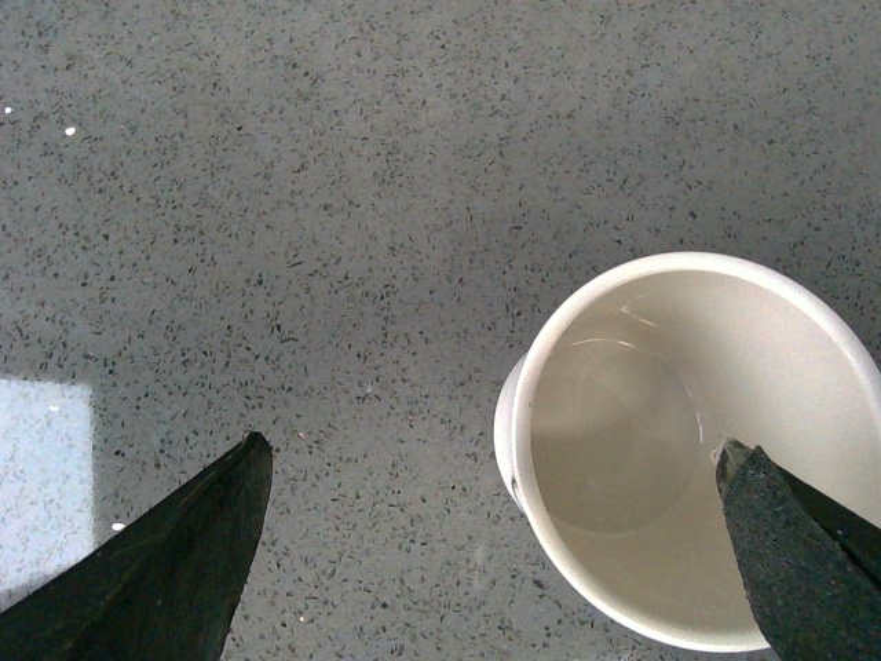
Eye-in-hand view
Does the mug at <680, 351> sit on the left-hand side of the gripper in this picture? no
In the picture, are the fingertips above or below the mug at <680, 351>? below
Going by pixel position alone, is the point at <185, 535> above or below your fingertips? below
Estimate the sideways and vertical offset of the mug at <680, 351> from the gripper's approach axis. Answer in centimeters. 8.1 cm right, then 3.6 cm down
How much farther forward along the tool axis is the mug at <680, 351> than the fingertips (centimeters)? roughly 9.6 cm
